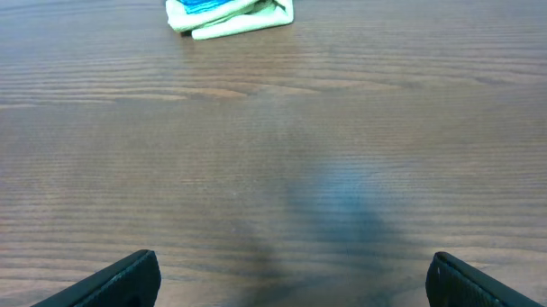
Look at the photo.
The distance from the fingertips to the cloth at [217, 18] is 34.8 cm.
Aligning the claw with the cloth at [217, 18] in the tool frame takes 8.9 cm left and 7.4 cm up.
